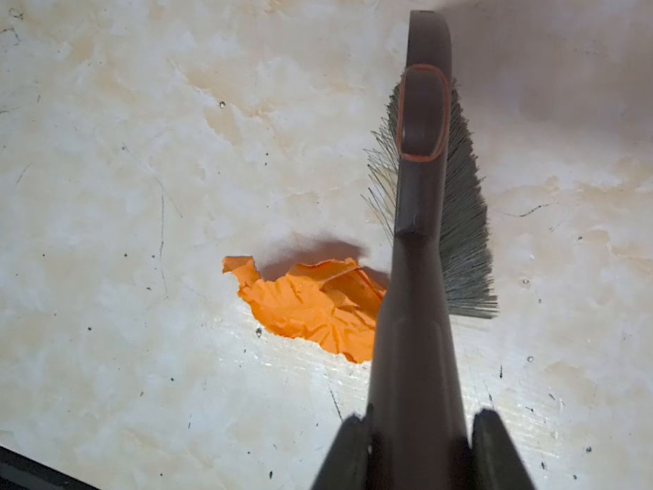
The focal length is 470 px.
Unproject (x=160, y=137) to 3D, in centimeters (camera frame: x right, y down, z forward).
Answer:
(-9.5, -6.2, 29.9)

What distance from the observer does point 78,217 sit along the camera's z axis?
322mm

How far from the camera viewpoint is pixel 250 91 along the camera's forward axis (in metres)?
0.278

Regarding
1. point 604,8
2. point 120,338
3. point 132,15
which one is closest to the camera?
point 604,8

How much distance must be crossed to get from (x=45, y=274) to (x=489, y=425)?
1.055ft

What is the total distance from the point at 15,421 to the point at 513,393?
0.304m

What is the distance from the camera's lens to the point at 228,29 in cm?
27.7

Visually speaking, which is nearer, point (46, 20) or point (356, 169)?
point (356, 169)

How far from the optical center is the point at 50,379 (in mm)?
342

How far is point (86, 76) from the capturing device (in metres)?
0.308

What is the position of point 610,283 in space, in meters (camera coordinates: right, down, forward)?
(0.151, 0.020, 0.233)

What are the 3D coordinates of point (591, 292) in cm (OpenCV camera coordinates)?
(14.2, 2.4, 23.7)

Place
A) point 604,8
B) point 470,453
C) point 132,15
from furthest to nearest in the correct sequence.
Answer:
point 132,15
point 604,8
point 470,453

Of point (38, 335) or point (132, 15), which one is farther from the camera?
point (38, 335)

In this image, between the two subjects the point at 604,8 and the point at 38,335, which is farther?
the point at 38,335

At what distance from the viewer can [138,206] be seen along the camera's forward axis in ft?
1.014

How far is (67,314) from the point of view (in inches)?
13.11

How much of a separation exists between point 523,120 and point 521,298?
0.298ft

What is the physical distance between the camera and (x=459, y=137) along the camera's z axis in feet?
0.807

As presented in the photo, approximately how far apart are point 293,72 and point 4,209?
0.654ft

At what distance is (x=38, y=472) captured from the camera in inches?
13.94

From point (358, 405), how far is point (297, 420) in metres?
0.037

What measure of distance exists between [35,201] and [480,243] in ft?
0.888
